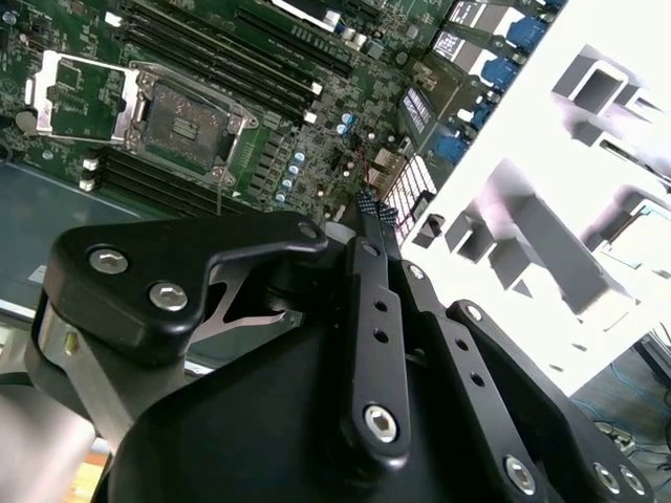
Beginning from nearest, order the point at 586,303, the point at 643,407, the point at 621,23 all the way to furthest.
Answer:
the point at 586,303
the point at 621,23
the point at 643,407

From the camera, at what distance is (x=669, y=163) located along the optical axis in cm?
35.6

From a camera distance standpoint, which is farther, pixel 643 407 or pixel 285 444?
pixel 643 407

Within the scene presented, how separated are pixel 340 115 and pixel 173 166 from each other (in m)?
0.15

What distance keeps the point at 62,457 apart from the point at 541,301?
1.634 feet

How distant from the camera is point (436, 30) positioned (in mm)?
293

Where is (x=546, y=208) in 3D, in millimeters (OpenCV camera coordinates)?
(184, -36, 357)

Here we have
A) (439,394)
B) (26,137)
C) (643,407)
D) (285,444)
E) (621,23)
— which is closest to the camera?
(285,444)

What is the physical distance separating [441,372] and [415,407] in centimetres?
1.0

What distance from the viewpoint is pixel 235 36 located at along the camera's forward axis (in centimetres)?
29.7

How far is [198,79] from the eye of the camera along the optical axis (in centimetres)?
31.3

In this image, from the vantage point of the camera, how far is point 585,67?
0.946 ft

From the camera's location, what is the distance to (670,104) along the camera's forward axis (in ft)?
1.02

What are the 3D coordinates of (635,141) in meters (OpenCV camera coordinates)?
(0.255, -0.091, 0.346)

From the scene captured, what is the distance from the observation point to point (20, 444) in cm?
36.3

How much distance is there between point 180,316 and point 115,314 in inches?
0.40

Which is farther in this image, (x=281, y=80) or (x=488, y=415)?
(x=281, y=80)

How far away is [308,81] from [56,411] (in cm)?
37.2

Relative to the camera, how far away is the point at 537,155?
35.6 cm

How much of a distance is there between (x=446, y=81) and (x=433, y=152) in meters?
0.04

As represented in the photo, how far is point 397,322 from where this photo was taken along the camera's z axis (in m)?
0.09

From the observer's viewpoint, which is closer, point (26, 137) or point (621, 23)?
point (621, 23)

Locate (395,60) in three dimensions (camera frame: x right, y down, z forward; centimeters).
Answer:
(4.6, -13.9, 30.4)
